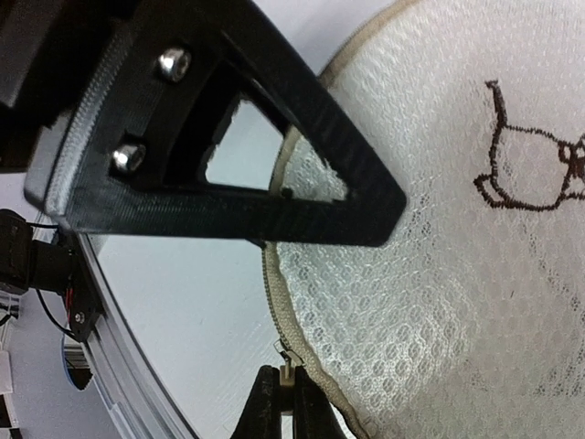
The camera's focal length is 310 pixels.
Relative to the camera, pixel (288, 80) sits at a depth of 0.066 m.
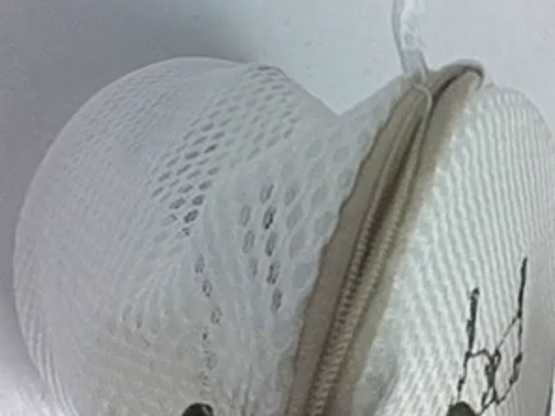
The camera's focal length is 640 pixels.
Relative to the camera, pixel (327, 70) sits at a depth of 0.298 m.
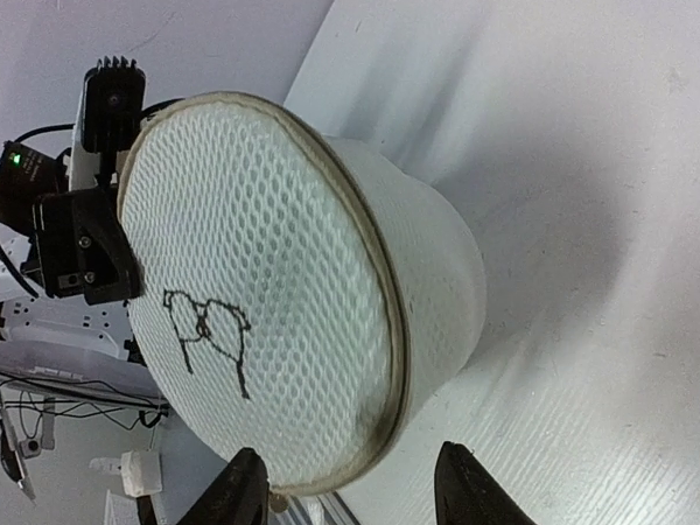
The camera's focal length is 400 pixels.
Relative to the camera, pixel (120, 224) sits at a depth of 0.175 m.
